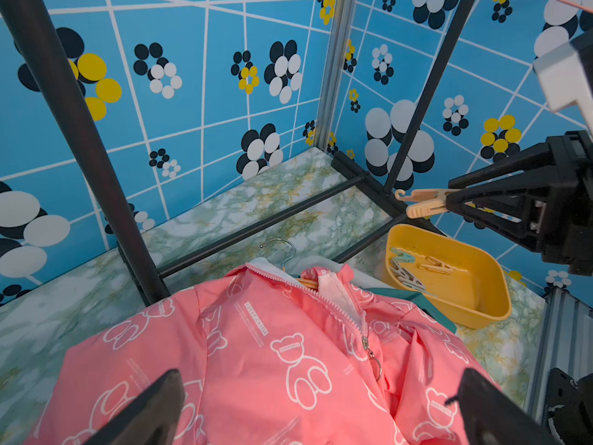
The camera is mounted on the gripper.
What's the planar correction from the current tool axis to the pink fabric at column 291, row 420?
19 millimeters to the left / 152 millimeters down
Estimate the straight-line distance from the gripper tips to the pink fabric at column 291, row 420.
172 millimeters
